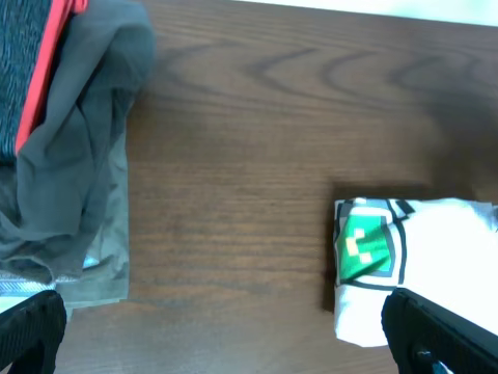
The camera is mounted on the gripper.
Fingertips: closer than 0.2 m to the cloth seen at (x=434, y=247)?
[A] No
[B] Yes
[A] No
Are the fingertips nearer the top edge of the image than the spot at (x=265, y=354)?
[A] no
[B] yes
[B] yes
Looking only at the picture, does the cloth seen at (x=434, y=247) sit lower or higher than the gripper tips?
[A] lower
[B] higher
[B] higher
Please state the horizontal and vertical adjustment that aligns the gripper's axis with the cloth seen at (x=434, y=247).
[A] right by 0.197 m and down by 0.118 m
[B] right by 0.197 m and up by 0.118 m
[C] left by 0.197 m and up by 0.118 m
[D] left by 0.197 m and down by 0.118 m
[A] right by 0.197 m and down by 0.118 m
